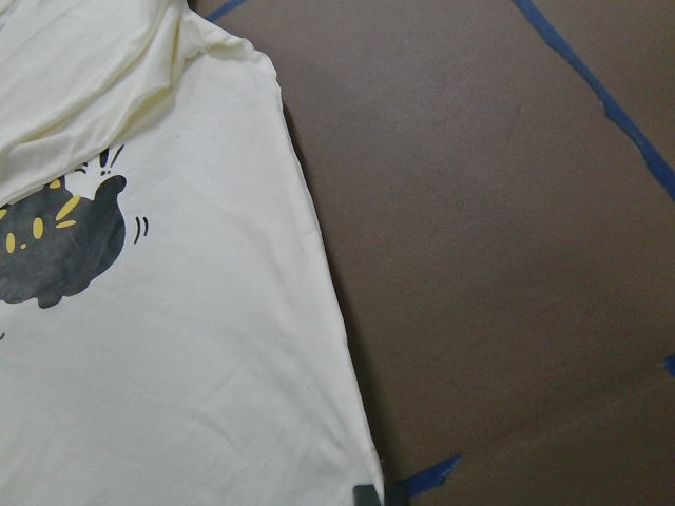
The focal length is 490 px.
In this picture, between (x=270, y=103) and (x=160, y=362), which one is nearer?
(x=160, y=362)

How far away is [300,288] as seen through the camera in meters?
0.312

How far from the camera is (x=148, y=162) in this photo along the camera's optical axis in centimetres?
39.2

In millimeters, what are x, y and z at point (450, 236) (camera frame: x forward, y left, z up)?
(313, -72, 9)

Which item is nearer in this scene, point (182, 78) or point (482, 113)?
point (482, 113)

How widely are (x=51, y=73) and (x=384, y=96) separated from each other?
12.72 inches

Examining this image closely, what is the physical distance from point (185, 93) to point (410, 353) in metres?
0.279

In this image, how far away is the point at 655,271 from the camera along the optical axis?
0.269 metres

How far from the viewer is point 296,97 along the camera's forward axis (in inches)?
15.00

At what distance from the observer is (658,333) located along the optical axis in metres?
0.258

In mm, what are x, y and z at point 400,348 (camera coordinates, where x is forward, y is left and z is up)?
(300, -38, -60)

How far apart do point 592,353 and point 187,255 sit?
0.880ft

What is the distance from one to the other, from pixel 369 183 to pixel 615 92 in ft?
0.546

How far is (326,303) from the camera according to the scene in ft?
0.992

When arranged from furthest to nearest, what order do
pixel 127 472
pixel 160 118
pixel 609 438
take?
1. pixel 160 118
2. pixel 127 472
3. pixel 609 438

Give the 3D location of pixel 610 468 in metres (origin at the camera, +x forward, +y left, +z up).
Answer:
(0.245, -0.137, -0.110)

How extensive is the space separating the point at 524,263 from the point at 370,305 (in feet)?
0.320

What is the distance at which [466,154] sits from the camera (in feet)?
1.072

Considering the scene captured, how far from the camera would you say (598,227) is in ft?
0.945

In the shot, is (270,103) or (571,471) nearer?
(571,471)

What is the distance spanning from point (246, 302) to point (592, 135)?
0.805 feet

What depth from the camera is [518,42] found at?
13.35 inches

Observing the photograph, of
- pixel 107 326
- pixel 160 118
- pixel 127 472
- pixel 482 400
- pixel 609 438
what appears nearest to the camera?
pixel 609 438
